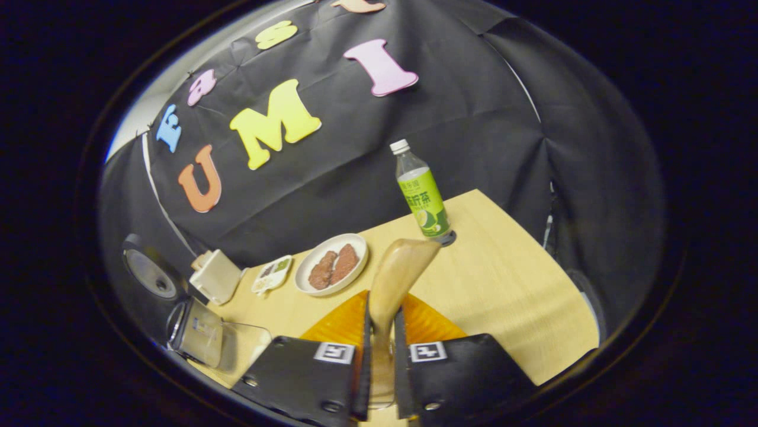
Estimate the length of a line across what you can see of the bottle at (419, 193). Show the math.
Physical span ~ 6.3 cm
Endpoints: (405, 200), (436, 185)
Apparent span = sqrt((436 - 405)**2 + (200 - 185)**2) = 34 px
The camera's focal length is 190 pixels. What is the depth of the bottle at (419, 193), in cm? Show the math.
Depth = focal length * physical span / apparent span = 190 * 6.3 / 34 = 35.2 cm
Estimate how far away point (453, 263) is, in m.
0.303
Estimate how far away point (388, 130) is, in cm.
55.6
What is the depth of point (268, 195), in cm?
66.1
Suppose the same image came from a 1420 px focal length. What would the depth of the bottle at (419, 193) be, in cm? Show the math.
Depth = focal length * physical span / apparent span = 1420 * 6.3 / 34 = 263.1 cm
